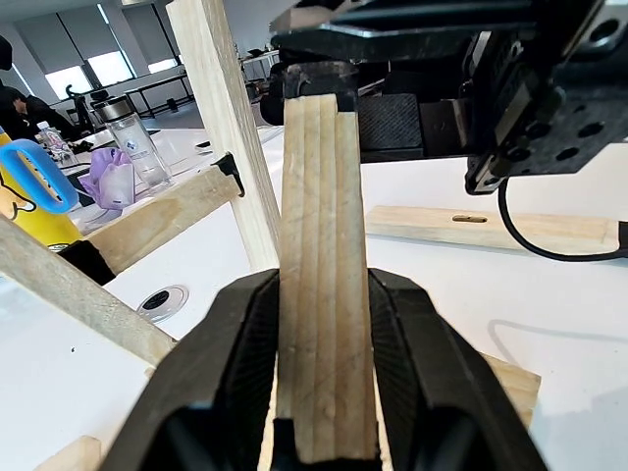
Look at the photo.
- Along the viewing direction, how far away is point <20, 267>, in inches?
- around 5.0 inches
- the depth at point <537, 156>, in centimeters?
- around 10.9 centimeters
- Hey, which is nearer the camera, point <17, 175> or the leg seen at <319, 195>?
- the leg seen at <319, 195>
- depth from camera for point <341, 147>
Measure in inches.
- around 4.2 inches
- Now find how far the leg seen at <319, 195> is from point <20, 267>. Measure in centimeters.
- around 13.4 centimeters
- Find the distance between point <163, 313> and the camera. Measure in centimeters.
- around 32.0 centimeters
